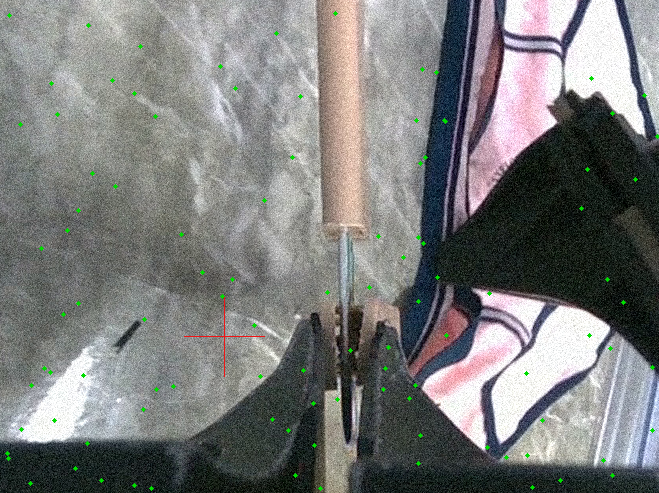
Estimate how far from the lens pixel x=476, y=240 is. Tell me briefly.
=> 10.0 inches from the camera.
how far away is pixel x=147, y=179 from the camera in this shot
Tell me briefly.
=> Maybe 7.7 inches.
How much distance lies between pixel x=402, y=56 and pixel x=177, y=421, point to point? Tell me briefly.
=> The distance is about 6.7 inches.
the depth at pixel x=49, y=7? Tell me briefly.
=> That's 7.0 inches.
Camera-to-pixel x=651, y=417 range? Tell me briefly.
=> Roughly 17.0 inches.
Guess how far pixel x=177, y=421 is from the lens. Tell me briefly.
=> Roughly 8.1 inches from the viewpoint.
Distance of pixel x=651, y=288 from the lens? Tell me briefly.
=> It's 6.9 inches away.
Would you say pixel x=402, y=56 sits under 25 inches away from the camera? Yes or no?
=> Yes.
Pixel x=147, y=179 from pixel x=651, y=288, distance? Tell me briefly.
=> 6.1 inches
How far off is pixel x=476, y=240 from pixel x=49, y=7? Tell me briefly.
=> The distance is about 6.7 inches.
